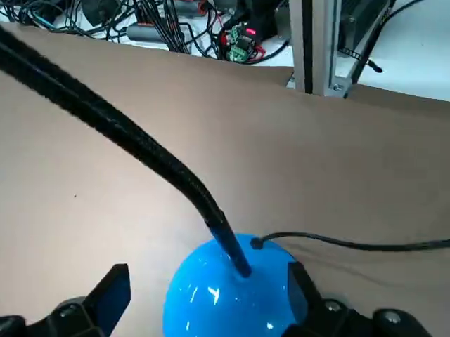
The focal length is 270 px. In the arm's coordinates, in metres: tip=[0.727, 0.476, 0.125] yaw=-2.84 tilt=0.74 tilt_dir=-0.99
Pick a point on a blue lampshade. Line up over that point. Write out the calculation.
Blue lampshade: at (211, 301)
Going straight down, the gripper lands at: (244, 292)
Gap right in the picture ≈ -0.029 m
Gap up in the picture ≈ -0.006 m
Picture right, in the arm's axes = (cos(yaw), sin(yaw)) = (cos(-2.84), sin(-2.84)) = (-0.955, -0.297)
Picture up, in the arm's axes = (-sin(yaw), cos(yaw)) = (0.297, -0.955)
Move = gap right × picture right + gap up × picture up = -0.029 × (-0.955, -0.297) + (-0.006) × (0.297, -0.955) = (0.026, 0.014) m
New position = tip + move = (0.727, 0.476) + (0.026, 0.014) = (0.753, 0.490) m
Distance to move = √(0.026² + 0.014²) = 0.030 m
Already lined up (within 0.02 m)? 0.030 ≥ 0.02, so no
